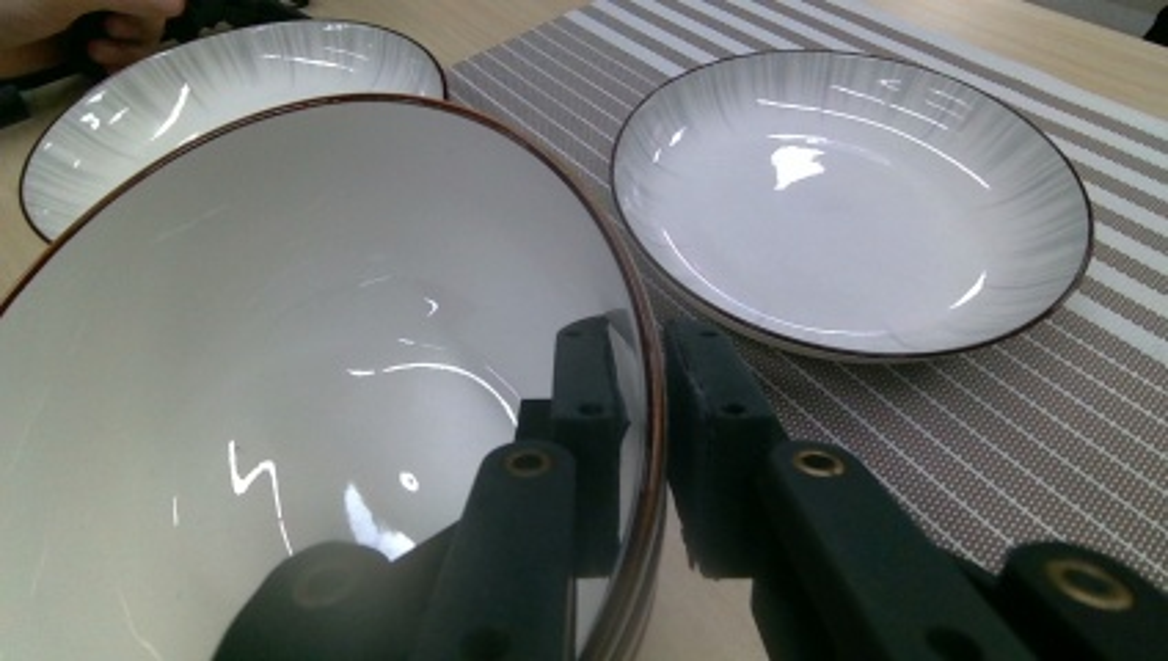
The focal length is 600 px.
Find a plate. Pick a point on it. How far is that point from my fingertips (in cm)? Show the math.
Where the fingertips would meet: pixel (629, 363), depth ≈ 11.2 cm
Plate: pixel (852, 205), depth ≈ 26.5 cm
Forward = object depth − fingertip depth = 26.5 − 11.2 = 15.3 cm
Right of the fingertips ≈ 11.1 cm
Down from the fingertips ≈ -6.1 cm
Distance = √(forward² + right² + down²) = √(15.3² + 11.1² + (-6.1)²) = 19.9 cm
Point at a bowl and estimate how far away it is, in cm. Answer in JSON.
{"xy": [282, 323], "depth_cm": 17.8}
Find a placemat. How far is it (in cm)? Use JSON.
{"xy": [1006, 433], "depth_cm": 20.4}
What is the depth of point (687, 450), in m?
0.08
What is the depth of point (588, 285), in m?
0.13
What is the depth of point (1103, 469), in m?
0.20
